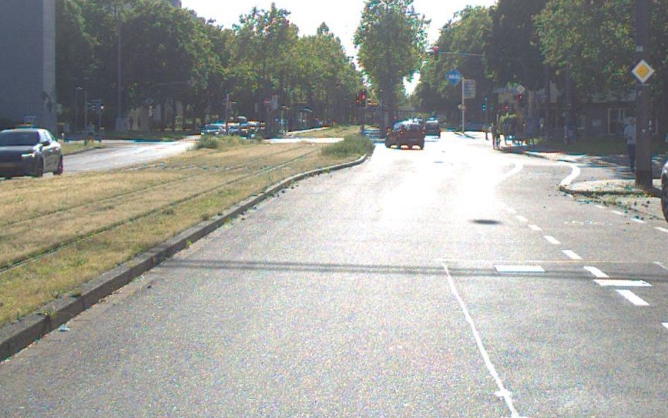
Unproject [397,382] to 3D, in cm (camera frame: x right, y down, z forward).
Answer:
(37, 96, 733)

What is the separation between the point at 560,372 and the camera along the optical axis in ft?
25.4

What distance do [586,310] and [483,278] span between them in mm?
2374

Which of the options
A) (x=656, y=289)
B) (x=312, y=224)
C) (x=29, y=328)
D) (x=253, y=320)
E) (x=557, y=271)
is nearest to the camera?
(x=29, y=328)

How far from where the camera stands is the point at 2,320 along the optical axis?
8.90m

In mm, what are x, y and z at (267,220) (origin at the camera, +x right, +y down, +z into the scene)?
(-1028, 176, 19666)

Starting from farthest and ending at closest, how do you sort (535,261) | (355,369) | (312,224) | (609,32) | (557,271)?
(609,32) > (312,224) > (535,261) > (557,271) > (355,369)

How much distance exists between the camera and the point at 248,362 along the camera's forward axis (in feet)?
26.3

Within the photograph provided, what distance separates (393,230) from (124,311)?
27.6 ft

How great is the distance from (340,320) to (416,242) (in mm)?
6519

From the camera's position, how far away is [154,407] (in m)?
6.72

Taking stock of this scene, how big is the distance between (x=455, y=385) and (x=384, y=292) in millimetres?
4193

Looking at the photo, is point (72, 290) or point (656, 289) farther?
point (656, 289)

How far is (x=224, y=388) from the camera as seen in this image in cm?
726

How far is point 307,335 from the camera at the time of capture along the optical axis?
9.00 meters

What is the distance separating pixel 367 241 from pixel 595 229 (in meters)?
4.06

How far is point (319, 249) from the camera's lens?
1529cm

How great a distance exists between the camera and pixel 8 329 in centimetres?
865

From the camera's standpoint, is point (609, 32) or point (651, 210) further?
point (609, 32)

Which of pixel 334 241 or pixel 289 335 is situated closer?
pixel 289 335

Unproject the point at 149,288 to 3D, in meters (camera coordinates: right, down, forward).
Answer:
(-1.69, 0.68, 11.68)

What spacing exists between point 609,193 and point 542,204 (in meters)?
4.23

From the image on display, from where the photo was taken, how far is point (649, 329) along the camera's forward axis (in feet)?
30.2
